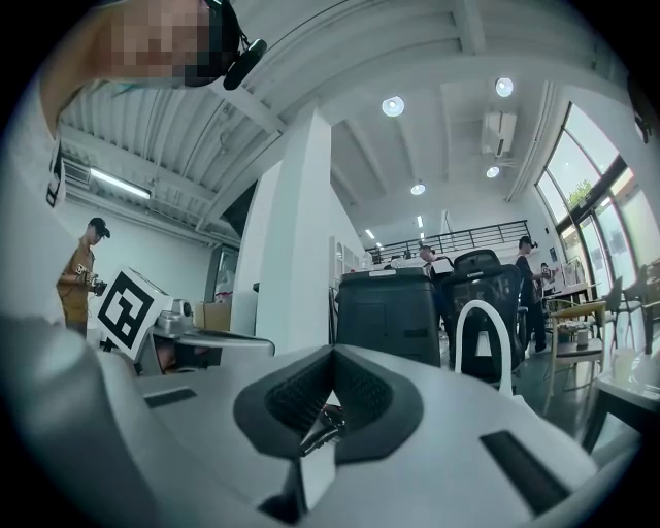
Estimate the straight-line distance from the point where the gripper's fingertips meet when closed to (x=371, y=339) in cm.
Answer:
71.9

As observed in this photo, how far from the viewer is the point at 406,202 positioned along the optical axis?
5.725m

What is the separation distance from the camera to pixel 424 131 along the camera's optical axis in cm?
323.6

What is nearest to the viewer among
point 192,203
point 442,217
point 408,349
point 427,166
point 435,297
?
point 408,349

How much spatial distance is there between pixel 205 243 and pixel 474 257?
4.560m

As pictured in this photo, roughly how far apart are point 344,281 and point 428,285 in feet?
1.447

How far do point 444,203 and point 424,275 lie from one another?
20.966 feet

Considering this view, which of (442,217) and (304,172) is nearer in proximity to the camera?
(304,172)

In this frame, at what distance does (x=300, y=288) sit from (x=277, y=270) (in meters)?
0.116

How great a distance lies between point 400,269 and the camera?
2.329 ft

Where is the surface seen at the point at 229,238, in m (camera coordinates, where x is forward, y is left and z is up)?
(3.025, 2.233, 0.601)

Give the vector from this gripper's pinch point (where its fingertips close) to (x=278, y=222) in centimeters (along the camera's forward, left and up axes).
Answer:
(56.9, 23.4, 25.4)

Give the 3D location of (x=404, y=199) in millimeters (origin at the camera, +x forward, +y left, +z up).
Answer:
(5738, -2965, 2718)

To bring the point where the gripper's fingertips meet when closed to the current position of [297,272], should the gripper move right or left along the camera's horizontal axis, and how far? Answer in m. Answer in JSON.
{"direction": "left", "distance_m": 0.120}

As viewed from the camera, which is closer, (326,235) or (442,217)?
(326,235)

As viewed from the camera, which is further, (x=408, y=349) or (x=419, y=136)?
(x=419, y=136)

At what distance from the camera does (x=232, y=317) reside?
47.13 inches

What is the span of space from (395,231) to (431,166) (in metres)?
3.011

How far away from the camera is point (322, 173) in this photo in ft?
2.777

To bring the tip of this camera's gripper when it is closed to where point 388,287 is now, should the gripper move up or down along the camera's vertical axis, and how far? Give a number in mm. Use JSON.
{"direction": "down", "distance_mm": 54}

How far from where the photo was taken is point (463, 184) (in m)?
4.579

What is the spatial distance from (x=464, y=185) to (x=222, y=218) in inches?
306.36

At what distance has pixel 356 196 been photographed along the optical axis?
19.722 ft

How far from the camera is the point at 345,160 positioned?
4.534 m

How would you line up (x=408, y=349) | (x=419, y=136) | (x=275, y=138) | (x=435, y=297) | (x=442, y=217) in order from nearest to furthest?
(x=408, y=349) < (x=435, y=297) < (x=275, y=138) < (x=419, y=136) < (x=442, y=217)

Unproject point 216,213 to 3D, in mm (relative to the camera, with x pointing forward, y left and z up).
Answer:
(2254, 1992, 901)

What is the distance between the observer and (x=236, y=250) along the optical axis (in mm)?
2069
